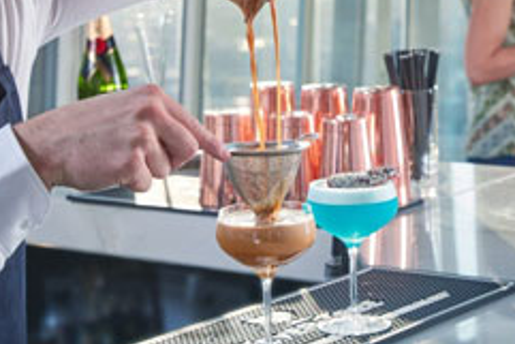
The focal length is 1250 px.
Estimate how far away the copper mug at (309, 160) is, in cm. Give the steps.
Edge pixels: (285, 114), (305, 198)
Actual size ≈ 16.7 cm
Size in the image = √((305 − 285)² + (198 − 114)²) = 86 px
Distance from the camera = focal length × actual size ÷ size in the image = 1250 × 16.7 ÷ 86 = 242.7 cm
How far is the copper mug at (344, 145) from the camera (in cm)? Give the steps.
Edge pixels: (347, 114), (347, 173)
Actual size ≈ 11.2 cm
Size in the image = 173 − 114 = 59 px
Distance from the camera = focal length × actual size ÷ size in the image = 1250 × 11.2 ÷ 59 = 237.3 cm
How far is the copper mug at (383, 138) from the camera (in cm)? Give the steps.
Edge pixels: (387, 86), (401, 207)
Actual size ≈ 24.6 cm
Size in the image = √((401 − 387)² + (207 − 86)²) = 122 px
Distance from the camera = focal length × actual size ÷ size in the image = 1250 × 24.6 ÷ 122 = 252.0 cm
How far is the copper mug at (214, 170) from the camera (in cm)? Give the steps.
Edge pixels: (225, 108), (217, 211)
Actual size ≈ 21.2 cm
Size in the image = √((225 − 217)² + (211 − 108)²) = 103 px
Distance from the camera = focal length × actual size ÷ size in the image = 1250 × 21.2 ÷ 103 = 257.3 cm
